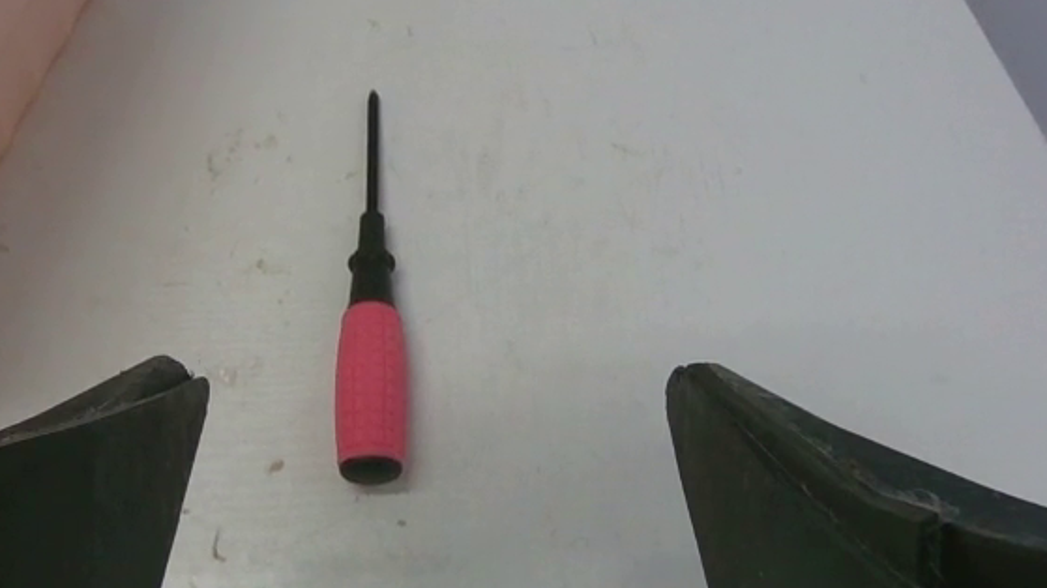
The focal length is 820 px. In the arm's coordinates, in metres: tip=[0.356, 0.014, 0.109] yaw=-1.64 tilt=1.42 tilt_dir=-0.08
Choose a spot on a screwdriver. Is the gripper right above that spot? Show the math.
Screwdriver: pixel (369, 371)
Going straight down, the gripper lands at: (427, 529)
Offset right in the picture ≈ -0.018 m
Offset up in the picture ≈ 0.042 m
Picture right, in the arm's axes = (cos(yaw), sin(yaw)) = (cos(-1.64), sin(-1.64)) = (-0.069, -0.998)
Picture up, in the arm's axes = (-sin(yaw), cos(yaw)) = (0.998, -0.069)
Move = offset right × picture right + offset up × picture up = -0.018 × (-0.069, -0.998) + 0.042 × (0.998, -0.069) = (0.043, 0.015) m
New position = tip + move = (0.356, 0.014) + (0.043, 0.015) = (0.399, 0.029) m
Distance to move = √(0.043² + 0.015²) = 0.046 m
Lined up (within 0.02 m)? 0.046 ≥ 0.02, so no
